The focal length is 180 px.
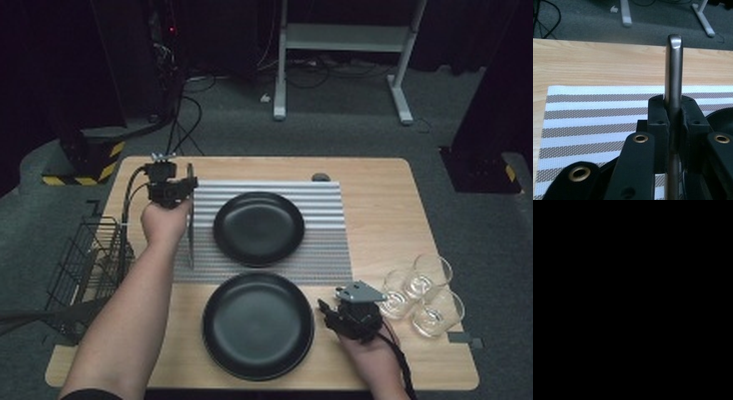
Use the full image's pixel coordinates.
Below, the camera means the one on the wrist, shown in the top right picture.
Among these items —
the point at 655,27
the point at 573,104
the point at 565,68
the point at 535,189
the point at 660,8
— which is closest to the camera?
the point at 535,189

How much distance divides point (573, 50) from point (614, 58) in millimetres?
61

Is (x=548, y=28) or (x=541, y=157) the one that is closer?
(x=541, y=157)

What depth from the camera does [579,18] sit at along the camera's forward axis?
1332mm

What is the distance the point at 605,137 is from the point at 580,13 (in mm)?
1390

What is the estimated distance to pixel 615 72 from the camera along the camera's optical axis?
0.275 meters

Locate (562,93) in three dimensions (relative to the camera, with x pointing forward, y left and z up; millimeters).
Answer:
(239, 88, 8)

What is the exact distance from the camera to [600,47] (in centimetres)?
29.9

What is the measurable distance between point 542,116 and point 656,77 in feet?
0.539

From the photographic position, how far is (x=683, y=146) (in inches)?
3.25

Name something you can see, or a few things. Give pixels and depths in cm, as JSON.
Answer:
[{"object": "slim silver metal utensil handle", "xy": [673, 63], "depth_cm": 8.4}]

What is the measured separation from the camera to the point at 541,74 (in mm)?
251

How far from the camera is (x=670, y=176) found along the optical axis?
96mm

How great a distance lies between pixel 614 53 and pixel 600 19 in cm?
121.3

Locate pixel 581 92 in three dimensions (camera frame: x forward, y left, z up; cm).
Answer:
(24.5, 6.6, 0.9)

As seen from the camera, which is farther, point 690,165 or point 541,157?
point 541,157

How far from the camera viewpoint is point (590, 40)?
123.0 centimetres

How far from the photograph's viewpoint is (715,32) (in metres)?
1.585
